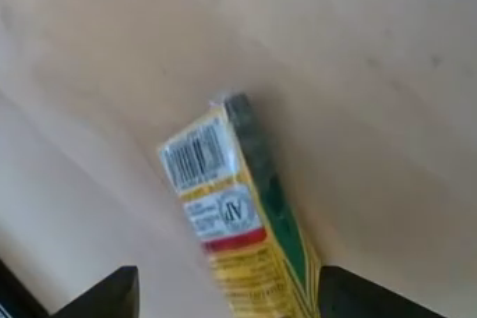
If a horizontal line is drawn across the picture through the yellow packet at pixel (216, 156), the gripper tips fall below it.
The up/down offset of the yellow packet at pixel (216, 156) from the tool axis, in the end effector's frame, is 1.0 in up.
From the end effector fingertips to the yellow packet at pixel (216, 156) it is 1.3 in.
